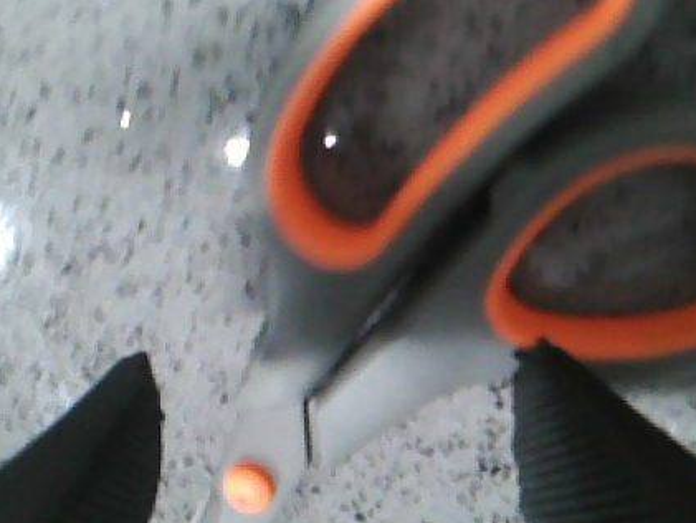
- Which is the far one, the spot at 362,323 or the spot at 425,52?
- My answer is the spot at 362,323.
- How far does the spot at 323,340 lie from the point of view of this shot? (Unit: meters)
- Looks like 0.145 m.
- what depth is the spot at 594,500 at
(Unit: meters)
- Roughly 0.078 m from the viewpoint.
